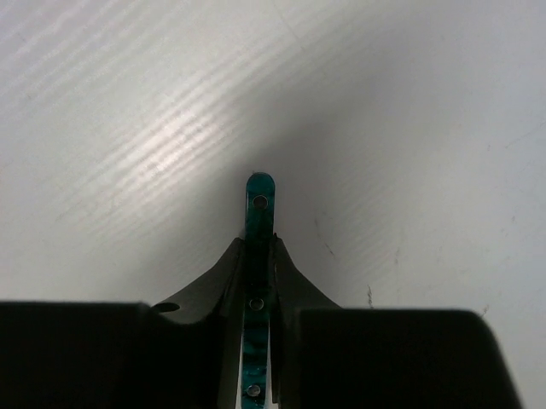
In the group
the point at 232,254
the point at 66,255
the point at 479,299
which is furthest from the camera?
the point at 479,299

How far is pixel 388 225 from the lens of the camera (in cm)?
14.9

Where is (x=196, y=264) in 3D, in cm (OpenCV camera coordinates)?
(-3.4, 2.4, 14.7)

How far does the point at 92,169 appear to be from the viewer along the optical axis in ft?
0.43

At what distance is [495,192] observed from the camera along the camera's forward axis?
0.15 meters

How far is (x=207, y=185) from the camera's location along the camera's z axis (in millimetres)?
138

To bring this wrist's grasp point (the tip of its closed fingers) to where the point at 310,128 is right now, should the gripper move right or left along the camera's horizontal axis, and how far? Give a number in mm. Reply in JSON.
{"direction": "right", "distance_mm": 21}

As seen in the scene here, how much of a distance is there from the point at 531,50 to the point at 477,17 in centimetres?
2.7

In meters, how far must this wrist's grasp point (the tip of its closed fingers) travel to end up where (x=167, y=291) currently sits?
0.05

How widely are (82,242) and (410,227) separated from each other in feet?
0.47

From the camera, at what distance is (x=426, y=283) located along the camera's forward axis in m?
0.16

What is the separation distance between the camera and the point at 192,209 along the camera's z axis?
0.460 ft

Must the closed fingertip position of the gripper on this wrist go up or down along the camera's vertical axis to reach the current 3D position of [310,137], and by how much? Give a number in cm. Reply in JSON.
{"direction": "up", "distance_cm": 4.6}

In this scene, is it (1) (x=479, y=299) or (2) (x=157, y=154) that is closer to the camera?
(2) (x=157, y=154)

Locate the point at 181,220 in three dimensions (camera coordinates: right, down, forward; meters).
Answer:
(-0.039, 0.004, 0.141)

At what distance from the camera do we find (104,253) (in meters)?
0.14

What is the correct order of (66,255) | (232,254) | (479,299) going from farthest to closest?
(479,299) > (66,255) > (232,254)

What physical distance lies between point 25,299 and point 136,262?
52 millimetres

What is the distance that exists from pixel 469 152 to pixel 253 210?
0.10 metres

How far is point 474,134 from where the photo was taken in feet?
0.46

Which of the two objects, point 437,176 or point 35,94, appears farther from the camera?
point 437,176

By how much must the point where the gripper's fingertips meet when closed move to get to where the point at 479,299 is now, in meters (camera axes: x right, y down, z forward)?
(0.108, 0.028, 0.014)

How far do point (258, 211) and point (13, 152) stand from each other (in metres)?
0.10

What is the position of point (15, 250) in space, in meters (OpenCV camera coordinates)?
(-0.109, 0.017, 0.139)

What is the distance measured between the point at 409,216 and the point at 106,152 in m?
0.13

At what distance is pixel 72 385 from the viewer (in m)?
0.03

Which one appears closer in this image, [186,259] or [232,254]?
[232,254]
